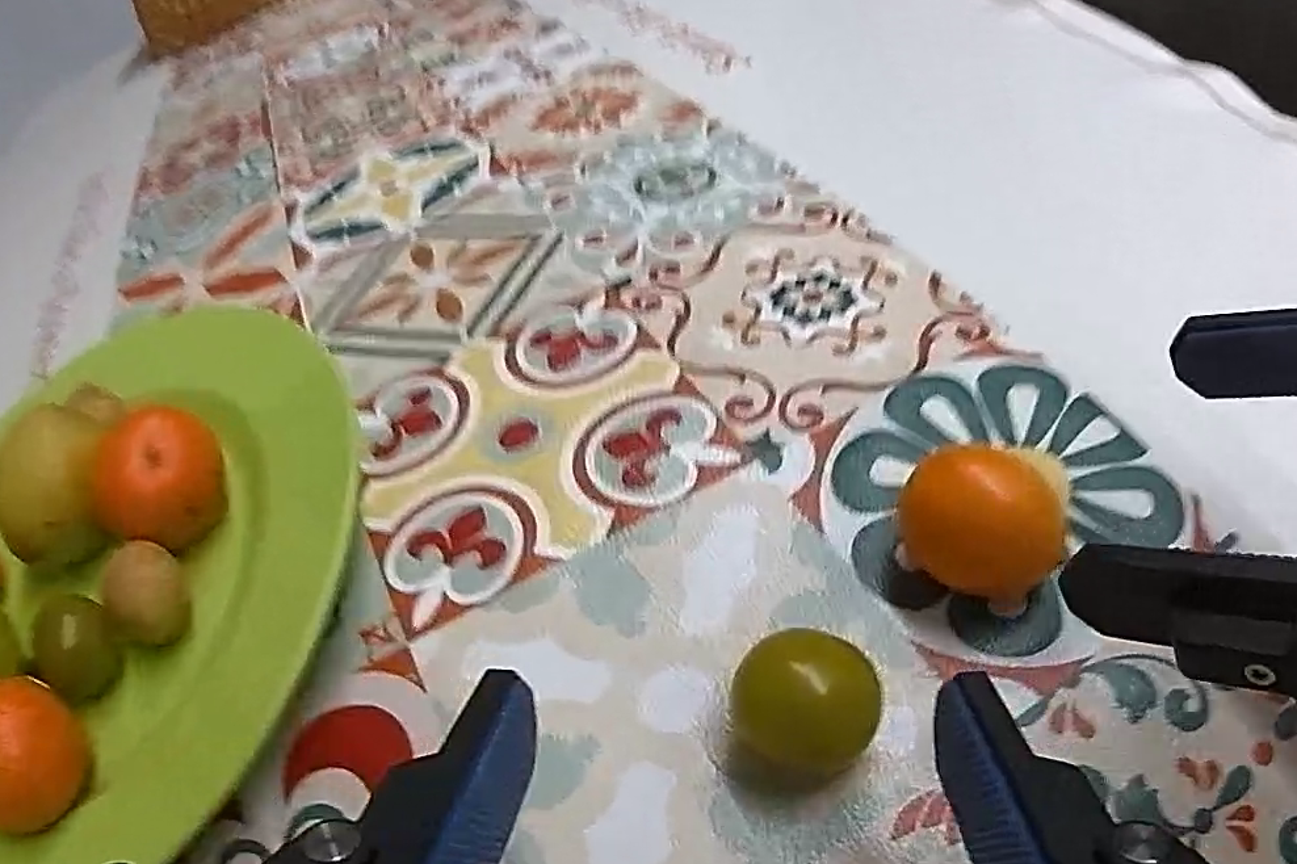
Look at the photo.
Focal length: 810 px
With the green fruit located at [805, 692] as the reference, the green plate located at [177, 734] lies to the left in the picture.
To place the large orange located at [163, 461] at the green fruit located at [805, 692], the robot would have to move it horizontally to the right in the image.
In image terms, the vertical direction the green plate located at [177, 734] must move to reach the large orange located at [163, 461] is up.
